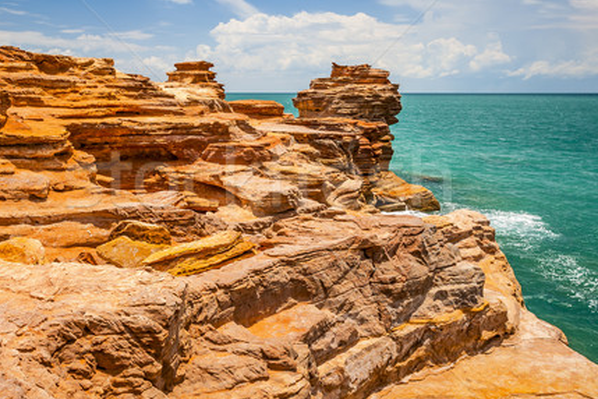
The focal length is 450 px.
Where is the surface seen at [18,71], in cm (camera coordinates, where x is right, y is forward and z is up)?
(-1338, 2018, 608)

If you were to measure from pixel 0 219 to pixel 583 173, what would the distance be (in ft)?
212

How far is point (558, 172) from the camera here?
6043 centimetres

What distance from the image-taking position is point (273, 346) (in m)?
8.99

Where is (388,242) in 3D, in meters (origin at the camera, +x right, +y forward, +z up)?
(2.50, 13.24, -1.19)

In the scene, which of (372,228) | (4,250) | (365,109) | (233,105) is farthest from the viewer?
(365,109)

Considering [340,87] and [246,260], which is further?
[340,87]

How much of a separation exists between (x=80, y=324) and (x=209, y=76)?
3201 cm

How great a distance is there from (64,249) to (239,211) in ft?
18.5

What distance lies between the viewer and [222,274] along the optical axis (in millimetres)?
10198

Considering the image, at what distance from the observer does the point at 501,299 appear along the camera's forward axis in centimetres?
1550

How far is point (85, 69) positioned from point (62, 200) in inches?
612

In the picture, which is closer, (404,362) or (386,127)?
(404,362)

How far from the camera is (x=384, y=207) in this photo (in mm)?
33614

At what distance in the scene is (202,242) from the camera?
1106cm

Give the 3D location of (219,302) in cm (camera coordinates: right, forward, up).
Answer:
(-170, 957, -217)

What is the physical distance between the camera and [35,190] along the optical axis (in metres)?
12.2

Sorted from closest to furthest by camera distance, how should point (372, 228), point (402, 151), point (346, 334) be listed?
point (346, 334), point (372, 228), point (402, 151)

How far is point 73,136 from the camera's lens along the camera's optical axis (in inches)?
647

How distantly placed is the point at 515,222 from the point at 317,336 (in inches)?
1291

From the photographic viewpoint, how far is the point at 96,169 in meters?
16.1

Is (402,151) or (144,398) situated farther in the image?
(402,151)

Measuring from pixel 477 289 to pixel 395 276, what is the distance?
326cm
